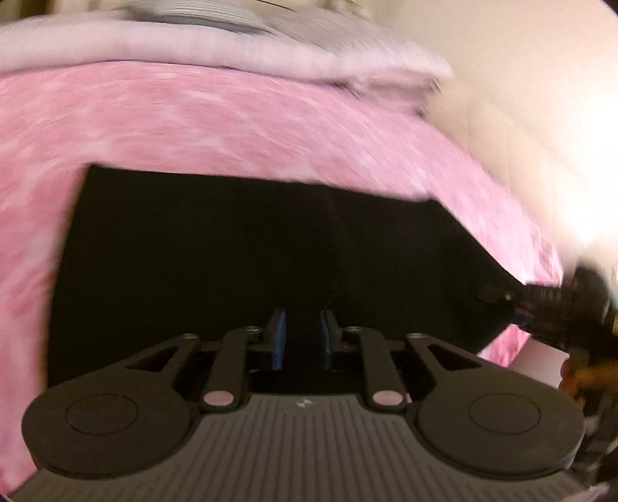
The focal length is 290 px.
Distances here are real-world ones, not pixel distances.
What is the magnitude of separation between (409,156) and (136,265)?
2.168 feet

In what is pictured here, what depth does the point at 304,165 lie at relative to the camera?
0.42m

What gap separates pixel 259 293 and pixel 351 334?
0.11 metres

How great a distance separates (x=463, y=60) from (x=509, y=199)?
0.84 m

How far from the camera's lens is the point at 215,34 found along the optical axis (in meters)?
0.57

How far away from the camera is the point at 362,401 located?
6.1cm

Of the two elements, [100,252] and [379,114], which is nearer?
[100,252]

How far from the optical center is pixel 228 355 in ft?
0.27

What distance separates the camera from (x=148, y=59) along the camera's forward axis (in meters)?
0.53

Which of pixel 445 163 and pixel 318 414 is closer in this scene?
pixel 318 414

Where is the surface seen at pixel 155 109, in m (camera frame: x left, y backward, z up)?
(0.246, -0.398, 0.229)

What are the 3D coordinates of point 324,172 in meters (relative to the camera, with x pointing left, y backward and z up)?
(-0.032, -0.424, 0.111)

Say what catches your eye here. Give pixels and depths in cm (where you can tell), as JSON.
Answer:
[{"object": "black garment", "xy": [251, 255]}, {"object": "pink floral bedspread", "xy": [231, 119], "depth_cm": 45.9}]

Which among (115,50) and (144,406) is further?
(115,50)

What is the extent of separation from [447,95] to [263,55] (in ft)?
2.72

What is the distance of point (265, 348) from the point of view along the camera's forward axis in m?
0.10

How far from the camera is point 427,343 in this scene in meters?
0.09

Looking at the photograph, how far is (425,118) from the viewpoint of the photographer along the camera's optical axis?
110.6 centimetres
